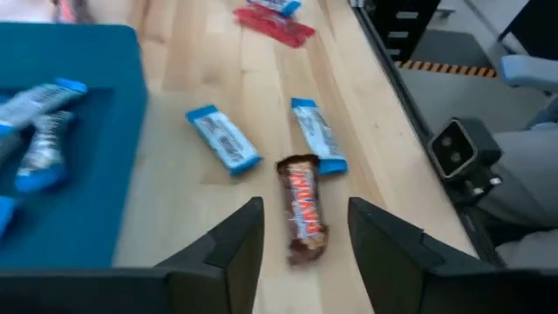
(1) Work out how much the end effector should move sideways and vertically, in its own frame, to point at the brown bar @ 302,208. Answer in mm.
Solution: right: 6, then down: 54
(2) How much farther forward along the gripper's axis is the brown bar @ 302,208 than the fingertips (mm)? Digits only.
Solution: 95
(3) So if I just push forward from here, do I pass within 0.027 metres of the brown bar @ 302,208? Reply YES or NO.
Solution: NO
